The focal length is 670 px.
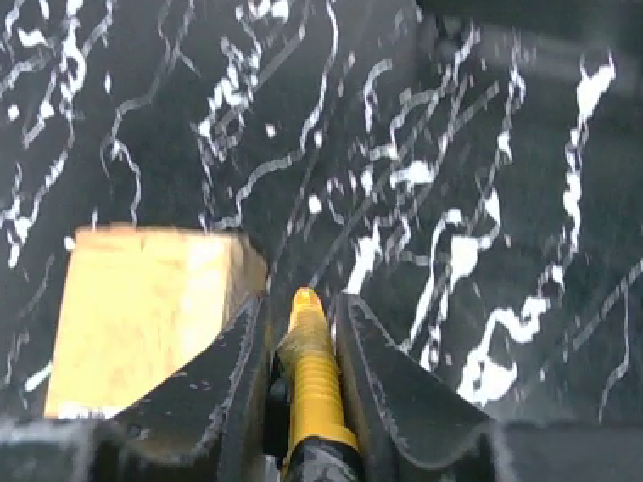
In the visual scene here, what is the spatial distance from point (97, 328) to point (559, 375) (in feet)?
0.69

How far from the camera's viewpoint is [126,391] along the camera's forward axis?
0.866 ft

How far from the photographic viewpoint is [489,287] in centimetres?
32.9

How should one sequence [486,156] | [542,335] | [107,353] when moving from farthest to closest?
[486,156] > [542,335] > [107,353]

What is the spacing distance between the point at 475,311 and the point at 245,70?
18.1 centimetres

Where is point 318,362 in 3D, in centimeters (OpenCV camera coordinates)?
(-0.1, 2.2, 11.9)

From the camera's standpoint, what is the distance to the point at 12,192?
37.4 centimetres

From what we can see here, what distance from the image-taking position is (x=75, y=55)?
1.270 ft

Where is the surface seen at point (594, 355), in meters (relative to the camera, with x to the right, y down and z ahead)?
(0.129, 0.054, 0.317)

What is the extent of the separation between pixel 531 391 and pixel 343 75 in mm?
190

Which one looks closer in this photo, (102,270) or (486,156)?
(102,270)

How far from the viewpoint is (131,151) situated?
0.37 meters

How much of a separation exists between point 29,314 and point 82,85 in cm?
13.4

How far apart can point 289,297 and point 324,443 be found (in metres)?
0.25

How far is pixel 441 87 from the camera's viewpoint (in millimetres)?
354

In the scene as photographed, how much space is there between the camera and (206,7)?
1.256 feet

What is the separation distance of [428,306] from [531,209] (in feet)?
0.23

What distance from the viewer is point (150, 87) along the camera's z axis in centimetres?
37.6

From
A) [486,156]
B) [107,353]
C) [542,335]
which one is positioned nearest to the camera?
[107,353]

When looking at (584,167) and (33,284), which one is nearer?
(584,167)

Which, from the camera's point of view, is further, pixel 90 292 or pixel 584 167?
pixel 584 167

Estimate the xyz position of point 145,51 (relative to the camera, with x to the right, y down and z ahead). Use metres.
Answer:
(-0.103, -0.110, 0.382)

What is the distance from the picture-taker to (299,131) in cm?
35.9
